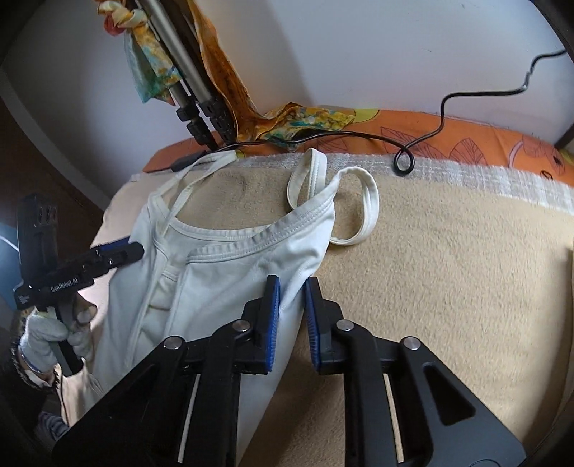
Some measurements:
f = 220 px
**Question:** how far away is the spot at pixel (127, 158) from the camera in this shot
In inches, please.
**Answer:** 18.2in

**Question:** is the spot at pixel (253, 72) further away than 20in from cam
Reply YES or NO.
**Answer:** NO

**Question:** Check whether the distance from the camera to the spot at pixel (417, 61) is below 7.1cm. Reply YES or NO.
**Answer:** NO

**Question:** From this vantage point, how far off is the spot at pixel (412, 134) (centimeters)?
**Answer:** 19.2cm

